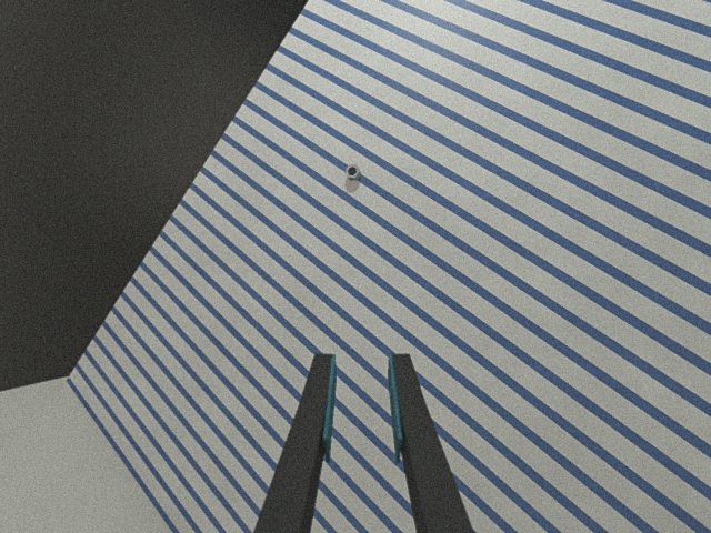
Operator: What's the depth to pixel <87, 255>? Reply in plain English.
Robot: From where the picture was taken, pixel <87, 255> is about 176.6 centimeters away.
Operator: How much more distant from the viewpoint is pixel <18, 329> than pixel <552, 335>? Reply in plain English.
Robot: Pixel <18, 329> is farther from the camera than pixel <552, 335> by 160.7 centimeters.
Operator: Tell me: pixel <339, 211> or pixel <158, 164>, which is nearer the camera? Reply in plain English.
Robot: Of pixel <158, 164> and pixel <339, 211>, the one nearer the lens is pixel <339, 211>.
Operator: what is distance of the nut at <350, 169> to the camera
Reply in plain English.
Robot: The distance from the camera to the nut at <350, 169> is 34.8 centimeters.
